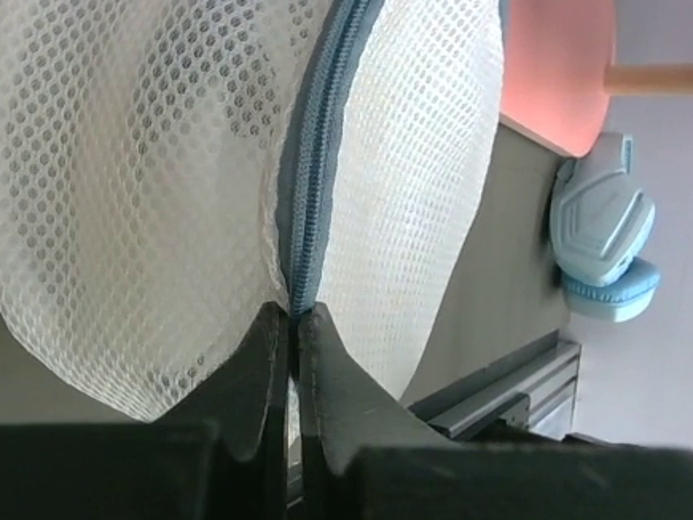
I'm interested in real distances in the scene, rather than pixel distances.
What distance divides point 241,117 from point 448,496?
108 millimetres

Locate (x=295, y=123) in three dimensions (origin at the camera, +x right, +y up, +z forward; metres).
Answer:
(-0.010, 0.027, 0.121)

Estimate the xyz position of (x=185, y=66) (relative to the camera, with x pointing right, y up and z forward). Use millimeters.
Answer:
(-35, 43, 133)

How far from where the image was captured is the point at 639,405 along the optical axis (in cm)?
82.8

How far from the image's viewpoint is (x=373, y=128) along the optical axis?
17.2 cm

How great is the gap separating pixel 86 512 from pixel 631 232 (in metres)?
0.65

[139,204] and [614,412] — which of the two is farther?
[614,412]

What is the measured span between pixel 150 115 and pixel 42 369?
5.02 inches

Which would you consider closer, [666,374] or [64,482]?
[64,482]

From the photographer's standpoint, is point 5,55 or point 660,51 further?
point 660,51

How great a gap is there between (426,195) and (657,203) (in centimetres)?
68.6

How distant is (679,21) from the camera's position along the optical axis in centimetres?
73.7

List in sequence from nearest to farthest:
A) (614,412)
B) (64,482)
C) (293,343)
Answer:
(64,482), (293,343), (614,412)

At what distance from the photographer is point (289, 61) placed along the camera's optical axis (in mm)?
126

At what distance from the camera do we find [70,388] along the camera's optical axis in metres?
0.23

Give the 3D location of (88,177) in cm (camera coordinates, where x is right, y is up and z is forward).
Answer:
(-6.2, 2.0, 14.4)

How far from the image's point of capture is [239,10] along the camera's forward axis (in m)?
0.13

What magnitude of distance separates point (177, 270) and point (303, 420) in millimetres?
68

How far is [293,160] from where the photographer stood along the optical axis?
12.2 centimetres

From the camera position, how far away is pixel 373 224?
7.28 inches

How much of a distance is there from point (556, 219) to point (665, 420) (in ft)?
1.14

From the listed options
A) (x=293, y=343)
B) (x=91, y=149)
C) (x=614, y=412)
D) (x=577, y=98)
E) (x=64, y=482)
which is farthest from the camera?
(x=614, y=412)

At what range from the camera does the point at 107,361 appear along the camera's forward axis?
158 millimetres
